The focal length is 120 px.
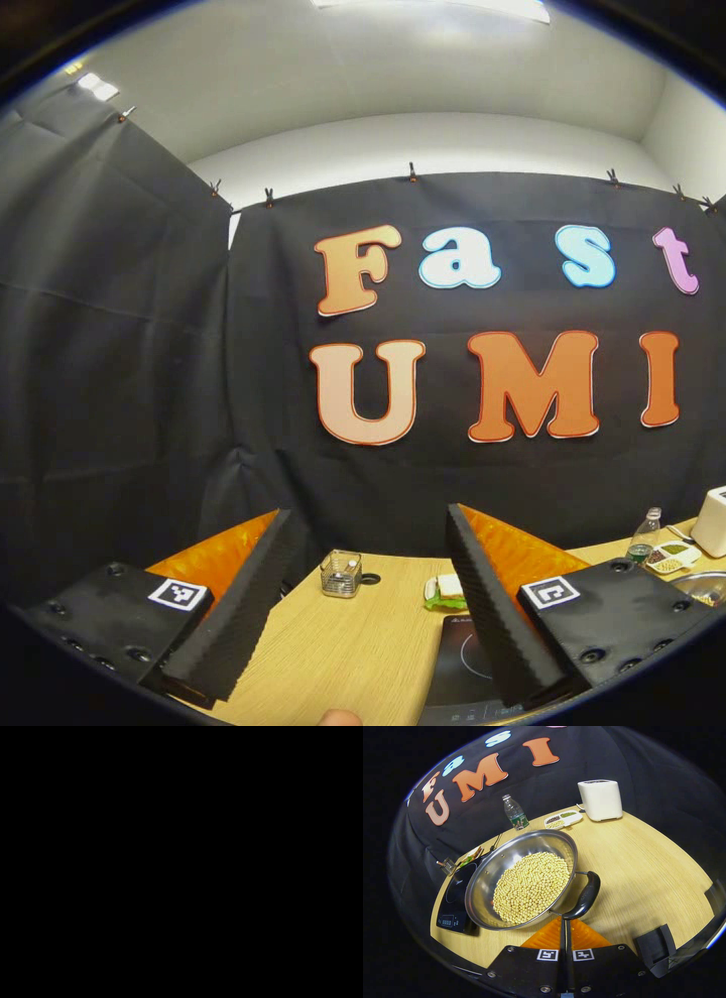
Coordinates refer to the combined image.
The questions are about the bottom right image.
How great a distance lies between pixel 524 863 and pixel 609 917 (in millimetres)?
231

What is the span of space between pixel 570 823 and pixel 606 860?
0.801 ft

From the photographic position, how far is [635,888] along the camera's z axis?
15.5 cm

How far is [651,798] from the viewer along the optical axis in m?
0.42

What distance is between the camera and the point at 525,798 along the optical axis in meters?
0.65

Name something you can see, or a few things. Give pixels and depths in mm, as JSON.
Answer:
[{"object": "light wood table", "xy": [647, 862], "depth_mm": 178}]

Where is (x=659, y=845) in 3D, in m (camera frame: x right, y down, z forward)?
(0.271, -0.051, 0.189)

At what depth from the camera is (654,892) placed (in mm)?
130

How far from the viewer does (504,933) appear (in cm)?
18.8

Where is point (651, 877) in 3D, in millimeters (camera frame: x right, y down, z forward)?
(189, 30, 152)

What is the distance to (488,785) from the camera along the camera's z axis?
1.773ft

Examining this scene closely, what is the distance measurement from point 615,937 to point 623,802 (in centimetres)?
80.8

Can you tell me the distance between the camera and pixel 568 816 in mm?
465

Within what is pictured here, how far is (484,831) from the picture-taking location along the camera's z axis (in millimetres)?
771

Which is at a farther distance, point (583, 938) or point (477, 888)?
point (477, 888)

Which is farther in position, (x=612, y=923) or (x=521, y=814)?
(x=521, y=814)

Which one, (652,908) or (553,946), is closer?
(553,946)

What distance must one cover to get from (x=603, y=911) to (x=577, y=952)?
121 millimetres
